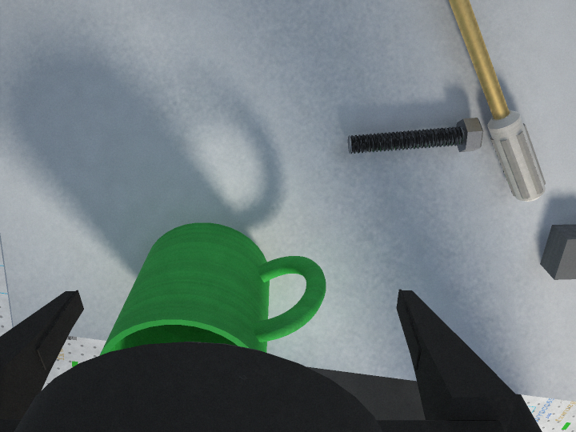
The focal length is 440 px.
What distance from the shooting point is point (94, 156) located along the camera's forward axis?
9.29 inches

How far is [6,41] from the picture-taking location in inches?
8.16

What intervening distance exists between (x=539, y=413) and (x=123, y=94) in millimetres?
1598

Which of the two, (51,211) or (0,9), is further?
(51,211)

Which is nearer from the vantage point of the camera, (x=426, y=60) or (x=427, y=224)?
(x=426, y=60)

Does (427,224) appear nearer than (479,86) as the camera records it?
No

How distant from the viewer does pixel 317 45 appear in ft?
0.689

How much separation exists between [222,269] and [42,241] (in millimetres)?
122

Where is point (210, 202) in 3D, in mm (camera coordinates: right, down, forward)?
(-44, -8, 250)

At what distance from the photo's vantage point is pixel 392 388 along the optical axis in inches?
27.71

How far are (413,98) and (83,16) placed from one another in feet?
0.538

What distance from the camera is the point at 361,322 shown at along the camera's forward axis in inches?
11.63

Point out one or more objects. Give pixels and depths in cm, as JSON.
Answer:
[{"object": "screwdriver", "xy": [502, 120], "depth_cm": 21.6}, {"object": "mug", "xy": [211, 292], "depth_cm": 20.4}, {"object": "bolt", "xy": [456, 135], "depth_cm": 22.0}]

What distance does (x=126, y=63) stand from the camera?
21.3 centimetres

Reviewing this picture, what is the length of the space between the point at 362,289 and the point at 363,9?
0.540 ft

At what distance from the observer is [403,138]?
222mm

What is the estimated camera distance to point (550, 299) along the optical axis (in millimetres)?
288

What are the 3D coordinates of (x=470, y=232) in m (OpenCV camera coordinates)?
(0.110, 0.010, 0.262)
